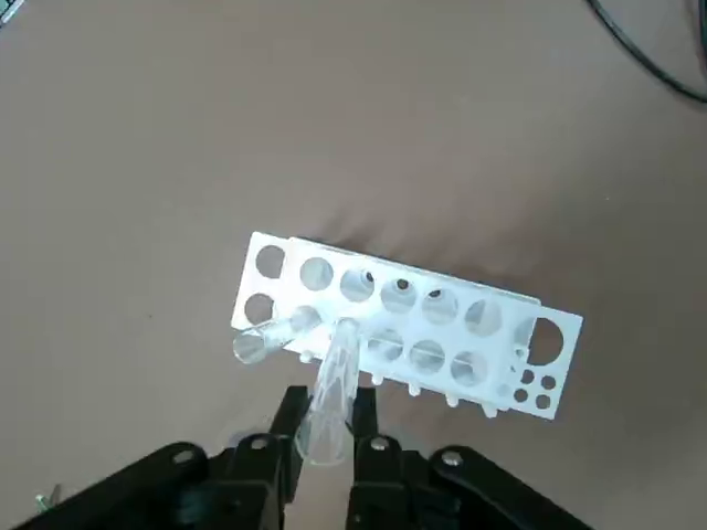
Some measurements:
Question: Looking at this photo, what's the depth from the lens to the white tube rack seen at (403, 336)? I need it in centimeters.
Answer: 28.0 centimetres

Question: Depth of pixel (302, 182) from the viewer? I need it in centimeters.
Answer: 38.6 centimetres

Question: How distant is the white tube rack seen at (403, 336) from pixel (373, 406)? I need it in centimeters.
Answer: 14.7 centimetres

